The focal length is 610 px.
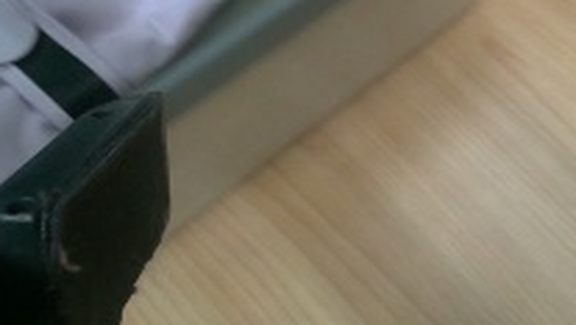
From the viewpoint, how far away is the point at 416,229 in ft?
0.730

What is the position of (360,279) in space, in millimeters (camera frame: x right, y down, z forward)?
(26, 41, 219)

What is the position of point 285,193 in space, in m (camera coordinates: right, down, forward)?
(0.000, 0.011, 0.238)

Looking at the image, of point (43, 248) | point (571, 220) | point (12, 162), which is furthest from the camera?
point (571, 220)

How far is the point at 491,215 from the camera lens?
0.720 feet

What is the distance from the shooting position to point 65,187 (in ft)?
0.224

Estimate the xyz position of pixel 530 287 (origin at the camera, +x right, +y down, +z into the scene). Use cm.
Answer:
(8.3, 4.3, 20.6)

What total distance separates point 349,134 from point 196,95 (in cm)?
9.0

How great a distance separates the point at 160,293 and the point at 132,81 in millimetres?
78

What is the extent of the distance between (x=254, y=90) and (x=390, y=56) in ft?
0.238

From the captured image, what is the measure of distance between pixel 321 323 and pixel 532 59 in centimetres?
13.7

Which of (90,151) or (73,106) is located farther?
(73,106)

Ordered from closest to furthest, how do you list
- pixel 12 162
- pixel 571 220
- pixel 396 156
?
pixel 12 162 < pixel 571 220 < pixel 396 156

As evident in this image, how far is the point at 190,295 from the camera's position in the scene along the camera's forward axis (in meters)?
0.228

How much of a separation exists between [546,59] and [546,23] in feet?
0.063

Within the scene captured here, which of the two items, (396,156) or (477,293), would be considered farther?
(396,156)

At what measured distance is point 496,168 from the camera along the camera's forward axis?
0.743 ft

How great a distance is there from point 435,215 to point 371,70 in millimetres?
62

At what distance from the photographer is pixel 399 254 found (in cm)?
22.0

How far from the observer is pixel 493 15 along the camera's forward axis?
0.841 ft

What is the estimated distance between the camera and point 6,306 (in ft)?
0.223

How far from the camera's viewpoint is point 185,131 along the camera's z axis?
185 mm
